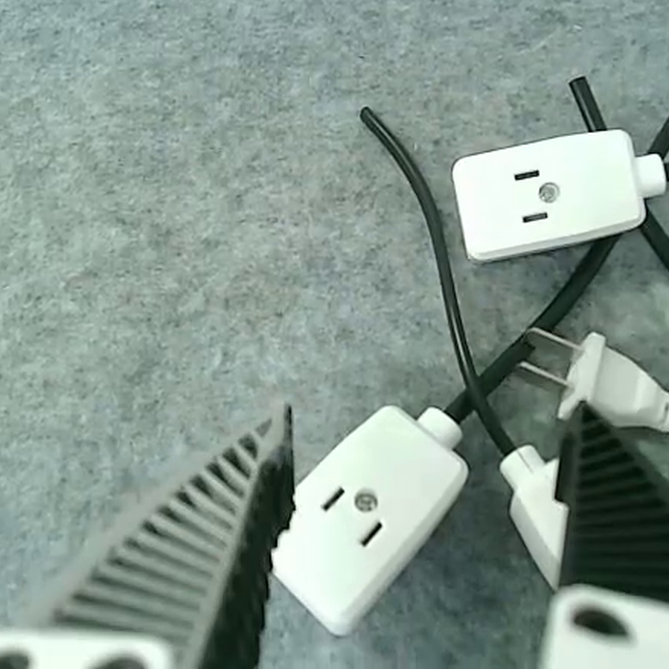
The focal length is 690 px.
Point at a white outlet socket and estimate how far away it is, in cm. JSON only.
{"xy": [369, 515], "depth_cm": 16.1}
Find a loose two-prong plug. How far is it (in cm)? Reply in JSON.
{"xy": [613, 387], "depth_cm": 17.8}
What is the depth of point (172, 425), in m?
0.20
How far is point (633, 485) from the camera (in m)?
0.10
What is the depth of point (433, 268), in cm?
21.1
